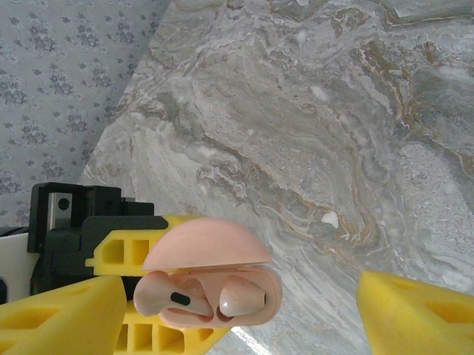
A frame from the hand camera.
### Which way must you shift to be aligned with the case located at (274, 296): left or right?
Right, as far as I can tell.

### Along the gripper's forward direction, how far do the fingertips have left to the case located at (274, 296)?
It's 0.006 metres.

